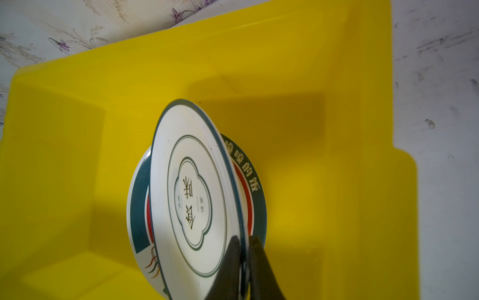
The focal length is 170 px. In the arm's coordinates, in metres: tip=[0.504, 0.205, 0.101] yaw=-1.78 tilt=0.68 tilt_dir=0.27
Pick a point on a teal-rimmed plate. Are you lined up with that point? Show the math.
Teal-rimmed plate: pixel (255, 187)
Spot straight below the gripper: (262, 218)
Offset right in the image ≈ -0.005 m
Offset up in the image ≈ 0.024 m
Image right, in the arm's axes = (cos(yaw), sin(yaw)) = (cos(-1.78), sin(-1.78)) = (-0.208, -0.978)
Image up, in the arm's axes = (-sin(yaw), cos(yaw)) = (0.978, -0.208)
Move = offset right × image right + offset up × image up = -0.005 × (-0.208, -0.978) + 0.024 × (0.978, -0.208) = (0.025, 0.000) m
Goal = tip + move = (0.504, 0.205) + (0.025, 0.000) = (0.529, 0.205) m
Length of the move = √(0.025² + 0.000²) = 0.025 m
Lined up (within 0.02 m)? 0.025 ≥ 0.02, so no
